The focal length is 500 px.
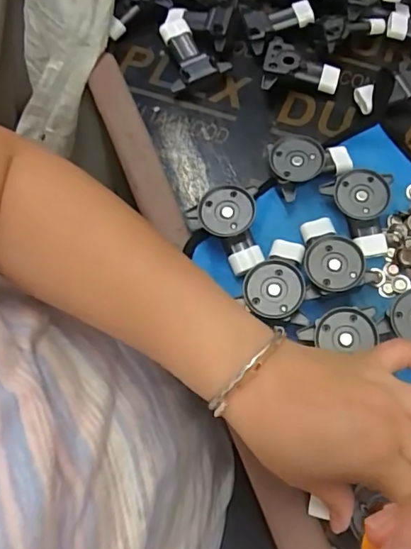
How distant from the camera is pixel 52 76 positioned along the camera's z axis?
47.6 centimetres

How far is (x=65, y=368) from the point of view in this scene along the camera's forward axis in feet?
1.126

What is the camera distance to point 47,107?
49.2 cm

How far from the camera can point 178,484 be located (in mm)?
363

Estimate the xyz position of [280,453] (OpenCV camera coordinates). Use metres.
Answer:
(0.040, 0.090, 0.252)

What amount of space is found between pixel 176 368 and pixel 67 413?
0.081 m

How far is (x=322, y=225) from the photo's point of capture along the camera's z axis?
1.230ft

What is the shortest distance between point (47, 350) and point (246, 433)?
5.90 inches

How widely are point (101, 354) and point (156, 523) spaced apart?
118 mm

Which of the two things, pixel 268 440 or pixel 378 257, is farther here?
pixel 378 257

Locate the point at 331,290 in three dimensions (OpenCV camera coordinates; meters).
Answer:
(0.092, 0.011, 0.345)

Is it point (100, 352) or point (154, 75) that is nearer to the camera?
point (100, 352)

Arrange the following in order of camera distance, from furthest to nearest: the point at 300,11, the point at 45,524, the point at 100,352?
the point at 300,11 > the point at 100,352 > the point at 45,524

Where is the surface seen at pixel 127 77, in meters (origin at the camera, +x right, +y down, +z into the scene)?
(-0.065, -0.180, 0.475)

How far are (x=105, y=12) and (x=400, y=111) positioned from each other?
275 millimetres

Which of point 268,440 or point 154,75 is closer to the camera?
point 268,440

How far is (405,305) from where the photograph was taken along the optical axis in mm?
329

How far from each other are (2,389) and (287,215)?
0.231 m

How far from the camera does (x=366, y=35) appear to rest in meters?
0.440

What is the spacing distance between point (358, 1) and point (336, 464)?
402mm

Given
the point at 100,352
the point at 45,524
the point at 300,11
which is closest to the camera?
the point at 45,524

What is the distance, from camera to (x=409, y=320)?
32.6 centimetres

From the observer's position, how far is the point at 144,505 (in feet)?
1.078
